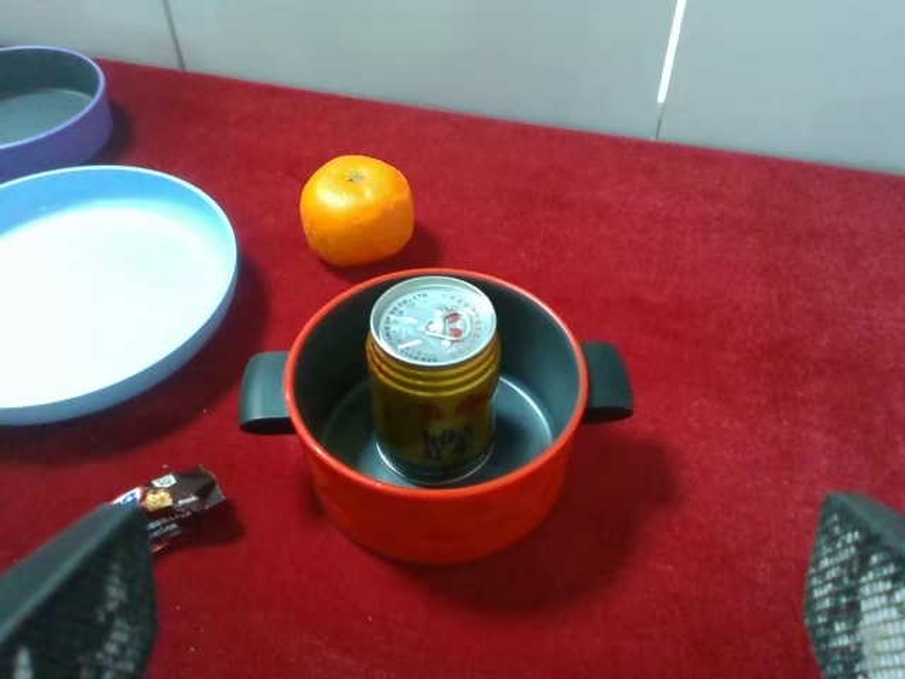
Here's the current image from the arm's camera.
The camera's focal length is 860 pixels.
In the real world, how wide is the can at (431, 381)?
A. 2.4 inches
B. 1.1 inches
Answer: A
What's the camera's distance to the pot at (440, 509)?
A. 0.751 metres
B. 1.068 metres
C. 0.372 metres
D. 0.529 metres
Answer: C
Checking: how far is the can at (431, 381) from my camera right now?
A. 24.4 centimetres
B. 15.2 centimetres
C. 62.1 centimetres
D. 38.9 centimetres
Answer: D
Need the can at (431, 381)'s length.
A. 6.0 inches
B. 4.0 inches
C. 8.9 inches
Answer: B
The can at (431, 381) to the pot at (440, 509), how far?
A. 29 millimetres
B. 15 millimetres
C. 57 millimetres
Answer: C
